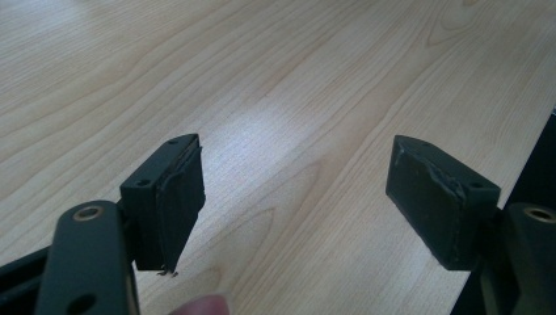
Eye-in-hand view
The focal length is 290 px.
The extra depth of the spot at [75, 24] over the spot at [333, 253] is 3.8 cm.
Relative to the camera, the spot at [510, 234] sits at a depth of 6.2 cm.
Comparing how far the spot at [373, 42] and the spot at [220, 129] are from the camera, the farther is the spot at [373, 42].
